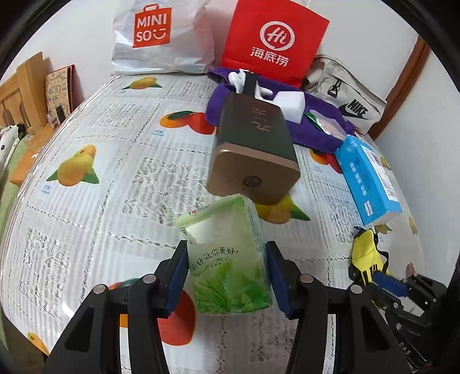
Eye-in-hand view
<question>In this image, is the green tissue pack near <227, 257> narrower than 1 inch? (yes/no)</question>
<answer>no</answer>
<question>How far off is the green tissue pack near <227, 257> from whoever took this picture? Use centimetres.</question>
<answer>Roughly 9.8 centimetres.</answer>
